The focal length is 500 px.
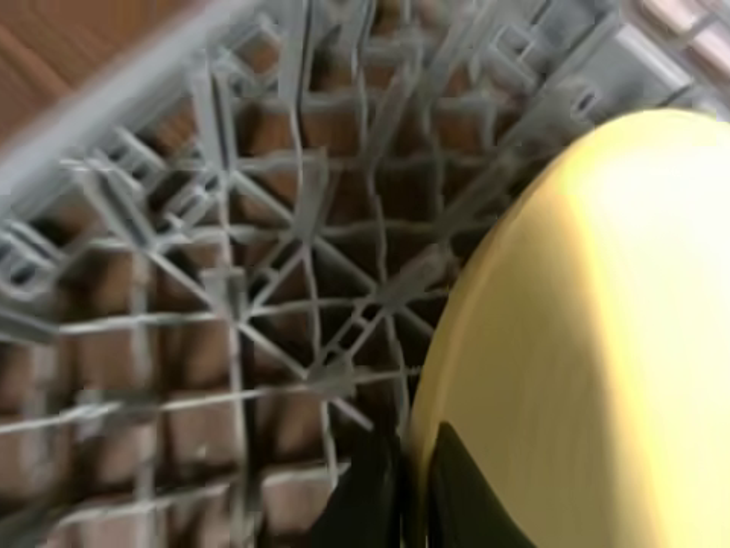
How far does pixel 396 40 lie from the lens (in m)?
0.286

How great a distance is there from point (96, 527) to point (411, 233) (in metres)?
0.189

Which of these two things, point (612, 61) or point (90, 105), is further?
point (612, 61)

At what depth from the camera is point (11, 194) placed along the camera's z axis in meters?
0.216

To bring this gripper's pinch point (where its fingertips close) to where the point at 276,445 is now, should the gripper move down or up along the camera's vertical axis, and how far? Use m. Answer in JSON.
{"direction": "down", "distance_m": 0.044}

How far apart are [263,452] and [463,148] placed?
0.635 feet

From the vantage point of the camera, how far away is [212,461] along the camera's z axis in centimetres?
22.4

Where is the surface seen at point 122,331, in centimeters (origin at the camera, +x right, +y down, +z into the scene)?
(-10.5, 2.5, 22.4)

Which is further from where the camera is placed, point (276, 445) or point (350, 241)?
point (350, 241)

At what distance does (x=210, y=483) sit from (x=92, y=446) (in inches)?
2.05

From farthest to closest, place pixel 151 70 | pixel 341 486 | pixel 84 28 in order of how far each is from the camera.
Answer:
pixel 84 28, pixel 151 70, pixel 341 486

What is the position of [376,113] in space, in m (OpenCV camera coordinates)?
(0.007, -0.090, 0.277)

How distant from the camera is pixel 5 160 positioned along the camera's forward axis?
0.217 metres

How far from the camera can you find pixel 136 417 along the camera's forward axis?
8.71 inches

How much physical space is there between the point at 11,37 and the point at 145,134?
8.9 centimetres

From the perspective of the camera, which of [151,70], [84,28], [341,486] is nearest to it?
[341,486]

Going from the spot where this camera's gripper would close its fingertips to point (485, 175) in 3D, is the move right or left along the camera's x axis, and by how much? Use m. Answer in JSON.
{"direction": "right", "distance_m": 0.063}

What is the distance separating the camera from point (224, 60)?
26.1 centimetres

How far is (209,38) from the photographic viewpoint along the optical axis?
25.3cm

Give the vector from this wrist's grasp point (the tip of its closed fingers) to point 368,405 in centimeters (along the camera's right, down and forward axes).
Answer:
(-0.4, 2.9, 14.2)

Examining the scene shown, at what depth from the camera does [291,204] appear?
0.829 feet

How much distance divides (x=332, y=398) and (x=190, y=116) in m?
0.157

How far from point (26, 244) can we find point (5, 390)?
62 mm

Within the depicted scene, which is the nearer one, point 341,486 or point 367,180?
point 341,486

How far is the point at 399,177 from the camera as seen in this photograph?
0.270 m

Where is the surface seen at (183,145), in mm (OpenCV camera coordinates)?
(-89, -63, 250)

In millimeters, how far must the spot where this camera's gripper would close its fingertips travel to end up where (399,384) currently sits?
147
